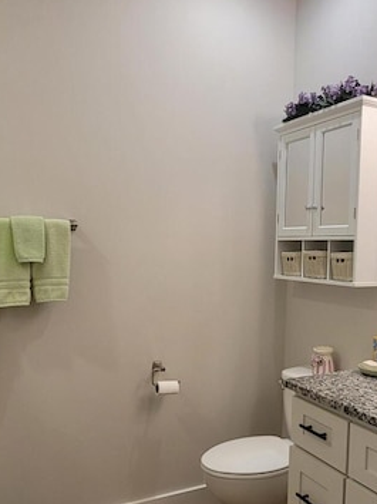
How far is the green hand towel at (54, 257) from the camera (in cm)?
197.2
